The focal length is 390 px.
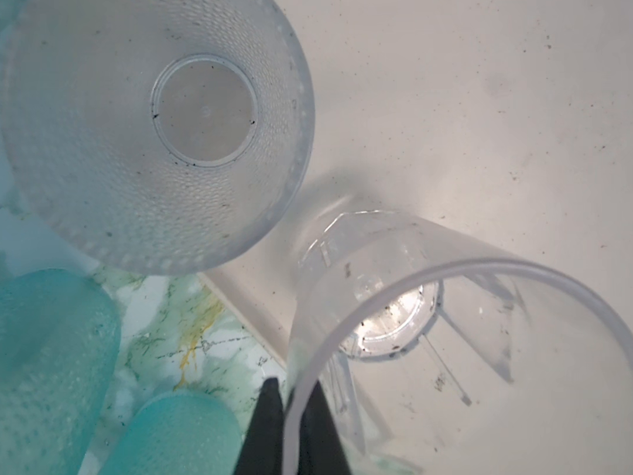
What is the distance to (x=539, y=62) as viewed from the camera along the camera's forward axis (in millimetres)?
176

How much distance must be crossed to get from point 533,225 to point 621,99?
0.220 ft

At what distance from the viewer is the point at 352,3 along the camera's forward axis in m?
0.157

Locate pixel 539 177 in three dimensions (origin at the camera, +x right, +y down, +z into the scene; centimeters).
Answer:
(10.4, -2.8, 19.2)

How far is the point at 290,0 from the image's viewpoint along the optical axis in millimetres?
153

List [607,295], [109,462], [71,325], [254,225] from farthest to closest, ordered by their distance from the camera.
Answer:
[607,295] > [109,462] > [71,325] > [254,225]

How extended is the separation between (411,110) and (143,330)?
0.514 ft

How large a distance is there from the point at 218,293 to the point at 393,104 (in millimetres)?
112

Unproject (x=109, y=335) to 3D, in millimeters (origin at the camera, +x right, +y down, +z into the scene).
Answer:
(-88, 37, 168)

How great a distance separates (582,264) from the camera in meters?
0.209

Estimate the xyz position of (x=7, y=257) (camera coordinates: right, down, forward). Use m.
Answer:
(-0.139, 0.008, 0.171)

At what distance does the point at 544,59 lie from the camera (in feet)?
0.577

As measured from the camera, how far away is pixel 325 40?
160mm

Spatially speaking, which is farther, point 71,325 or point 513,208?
point 513,208

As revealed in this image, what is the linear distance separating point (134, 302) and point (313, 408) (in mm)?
130

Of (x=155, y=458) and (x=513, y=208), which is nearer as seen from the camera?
(x=155, y=458)

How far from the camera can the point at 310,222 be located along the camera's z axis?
7.17 inches

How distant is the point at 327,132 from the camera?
17.2 cm

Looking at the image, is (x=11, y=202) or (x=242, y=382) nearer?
(x=11, y=202)

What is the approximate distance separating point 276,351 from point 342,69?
125mm

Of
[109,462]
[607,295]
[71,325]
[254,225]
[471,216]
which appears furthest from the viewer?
[607,295]

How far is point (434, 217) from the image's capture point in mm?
190

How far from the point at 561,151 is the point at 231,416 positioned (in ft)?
0.645
